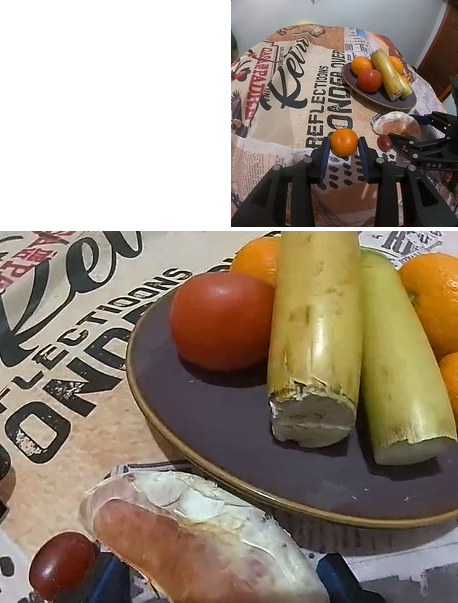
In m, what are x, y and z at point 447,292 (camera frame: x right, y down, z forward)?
(0.104, -0.065, 0.133)

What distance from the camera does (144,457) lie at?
5.48 inches

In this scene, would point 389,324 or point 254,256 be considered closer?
point 389,324

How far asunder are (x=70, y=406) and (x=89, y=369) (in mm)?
26

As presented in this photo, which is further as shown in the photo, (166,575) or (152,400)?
(152,400)

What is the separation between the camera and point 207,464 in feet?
0.348

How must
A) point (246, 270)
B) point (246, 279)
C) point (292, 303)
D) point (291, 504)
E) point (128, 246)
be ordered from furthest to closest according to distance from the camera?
1. point (128, 246)
2. point (246, 270)
3. point (246, 279)
4. point (292, 303)
5. point (291, 504)

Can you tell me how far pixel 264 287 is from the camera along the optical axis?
138mm

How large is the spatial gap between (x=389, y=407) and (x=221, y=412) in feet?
0.220

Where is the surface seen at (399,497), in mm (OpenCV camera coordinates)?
(60, 26, 107)

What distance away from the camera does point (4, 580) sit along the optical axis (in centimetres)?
10.3

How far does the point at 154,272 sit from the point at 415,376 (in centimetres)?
21.5

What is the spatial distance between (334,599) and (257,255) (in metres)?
0.165

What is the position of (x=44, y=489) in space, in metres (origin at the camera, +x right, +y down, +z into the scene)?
(-0.081, 0.029, 0.132)

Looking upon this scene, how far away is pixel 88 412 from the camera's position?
0.516ft

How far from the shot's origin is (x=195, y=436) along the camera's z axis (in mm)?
121

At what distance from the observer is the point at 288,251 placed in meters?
0.128

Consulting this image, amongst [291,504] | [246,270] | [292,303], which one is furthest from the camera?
[246,270]

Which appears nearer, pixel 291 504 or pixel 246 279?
pixel 291 504

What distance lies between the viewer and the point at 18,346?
0.200 m

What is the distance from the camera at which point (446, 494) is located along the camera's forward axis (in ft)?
0.346

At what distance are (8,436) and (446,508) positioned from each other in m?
0.196

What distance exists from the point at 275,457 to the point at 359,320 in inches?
2.37
